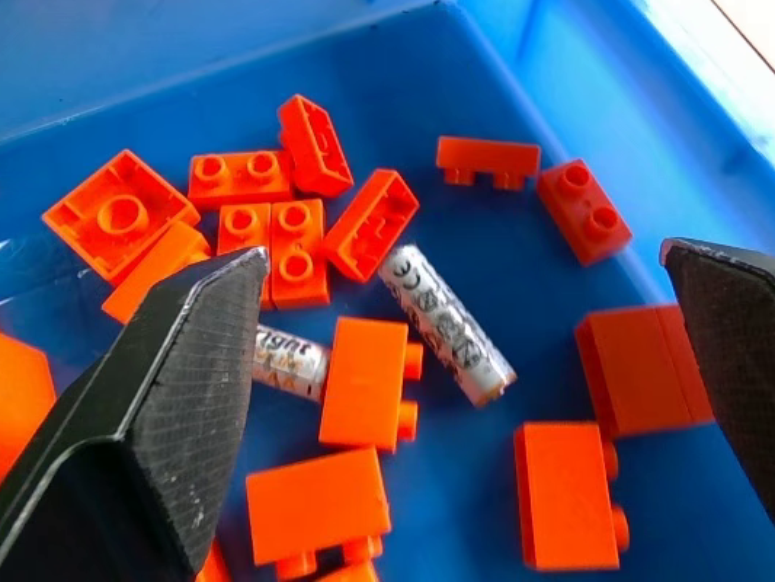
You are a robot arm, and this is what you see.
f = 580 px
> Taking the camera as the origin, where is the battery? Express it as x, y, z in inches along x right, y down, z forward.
0.4, 0.9, 5.8
